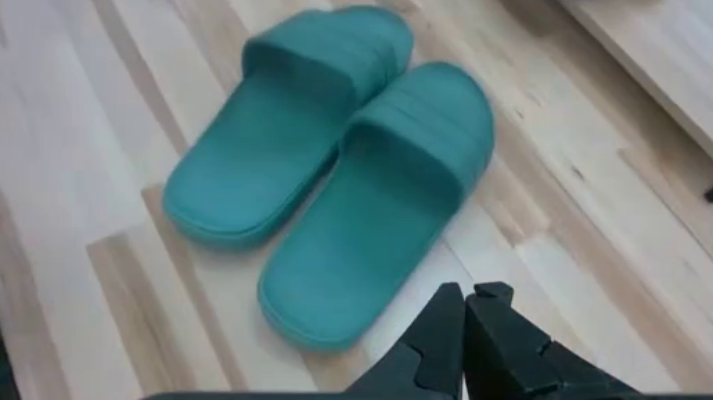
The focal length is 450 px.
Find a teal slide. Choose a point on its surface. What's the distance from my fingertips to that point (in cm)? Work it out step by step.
Where the fingertips would meet: pixel (460, 298), depth ~ 10.9 cm
Teal slide: pixel (418, 141), depth ~ 30.2 cm
Ahead = object depth - fingertip depth = 30.2 - 10.9 = 19.3 cm
Right of the fingertips ~ -1.0 cm
Down from the fingertips ~ -7.2 cm
Straight-line distance = sqrt(ahead**2 + right**2 + down**2) = sqrt(19.3**2 + (-1.0)**2 + (-7.2)**2) = 20.6 cm
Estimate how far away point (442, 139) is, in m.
0.315
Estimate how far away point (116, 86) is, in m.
0.358
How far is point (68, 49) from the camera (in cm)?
36.6
